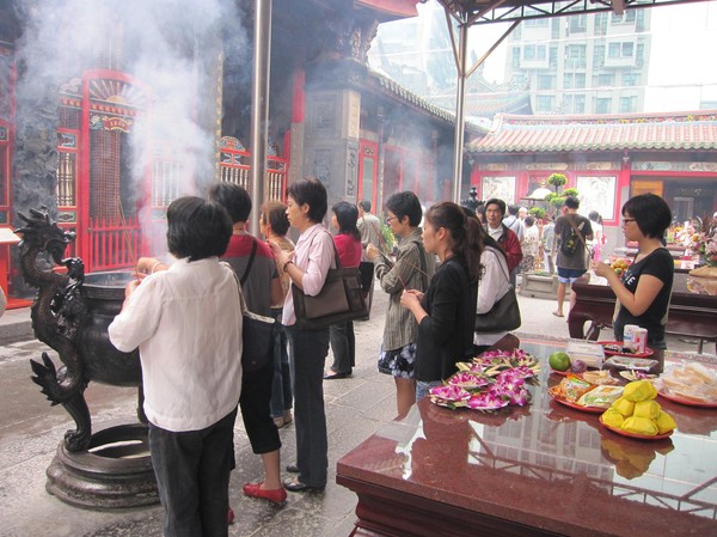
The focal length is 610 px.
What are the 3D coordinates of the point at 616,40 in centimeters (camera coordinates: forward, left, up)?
(4722, -1999, 1772)

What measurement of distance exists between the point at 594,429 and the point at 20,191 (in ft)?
20.6

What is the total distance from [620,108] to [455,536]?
52736 mm

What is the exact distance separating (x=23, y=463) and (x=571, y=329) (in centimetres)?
407

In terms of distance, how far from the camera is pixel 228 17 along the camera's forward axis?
789cm

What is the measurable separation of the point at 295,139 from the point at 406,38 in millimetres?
46761

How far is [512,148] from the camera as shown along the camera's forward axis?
17.6 meters

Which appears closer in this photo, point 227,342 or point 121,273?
point 227,342

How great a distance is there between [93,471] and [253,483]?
71cm

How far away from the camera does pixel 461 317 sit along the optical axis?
246cm

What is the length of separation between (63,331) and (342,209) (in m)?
2.27

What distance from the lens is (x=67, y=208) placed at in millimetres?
6980

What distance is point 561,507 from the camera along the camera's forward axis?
138cm

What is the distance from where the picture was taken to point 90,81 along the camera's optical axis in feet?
22.9

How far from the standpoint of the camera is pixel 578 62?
4875 centimetres

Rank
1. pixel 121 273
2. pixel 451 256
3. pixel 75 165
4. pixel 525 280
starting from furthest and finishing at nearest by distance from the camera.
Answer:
pixel 525 280, pixel 75 165, pixel 121 273, pixel 451 256

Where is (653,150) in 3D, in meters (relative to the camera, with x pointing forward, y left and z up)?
(16.39, -7.94, 3.19)

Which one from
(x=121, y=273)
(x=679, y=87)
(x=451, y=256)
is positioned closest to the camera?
(x=451, y=256)

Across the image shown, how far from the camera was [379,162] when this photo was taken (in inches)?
497

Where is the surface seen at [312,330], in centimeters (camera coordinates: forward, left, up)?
(271, 21, -28)

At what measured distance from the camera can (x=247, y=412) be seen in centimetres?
253

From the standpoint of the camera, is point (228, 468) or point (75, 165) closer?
point (228, 468)

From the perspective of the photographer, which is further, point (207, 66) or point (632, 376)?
point (207, 66)
